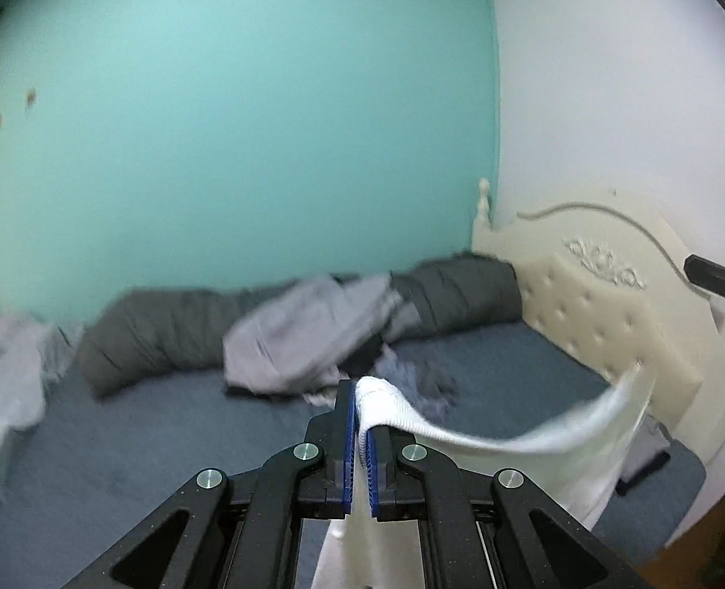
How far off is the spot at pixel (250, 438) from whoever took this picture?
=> 73.2 centimetres
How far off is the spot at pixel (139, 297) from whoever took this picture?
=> 94.7 centimetres
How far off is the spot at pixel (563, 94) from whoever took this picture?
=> 89.2 centimetres
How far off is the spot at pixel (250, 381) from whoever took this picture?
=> 83.8 centimetres
